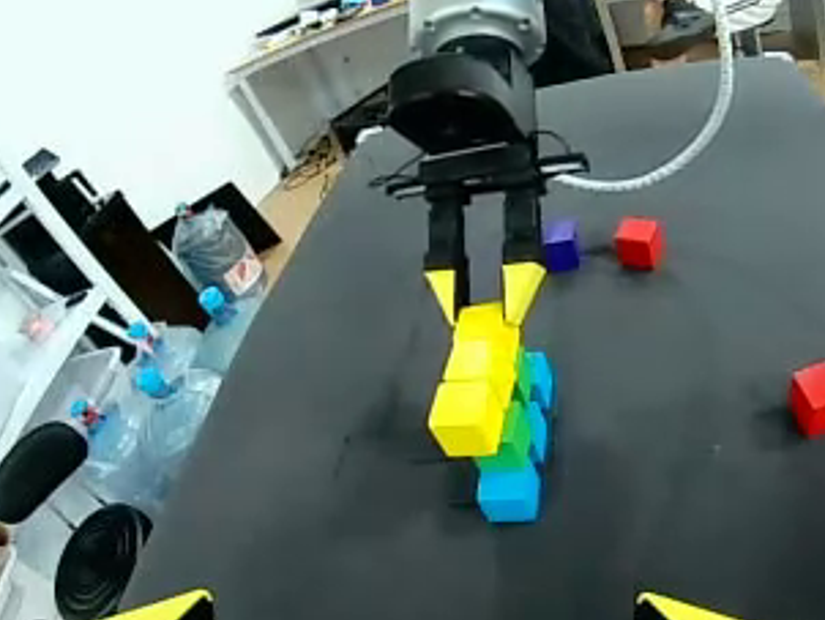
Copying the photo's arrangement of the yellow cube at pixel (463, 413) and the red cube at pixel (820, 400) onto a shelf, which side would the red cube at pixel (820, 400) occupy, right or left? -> right
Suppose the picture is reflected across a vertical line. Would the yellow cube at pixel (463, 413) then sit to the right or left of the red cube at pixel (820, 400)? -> right
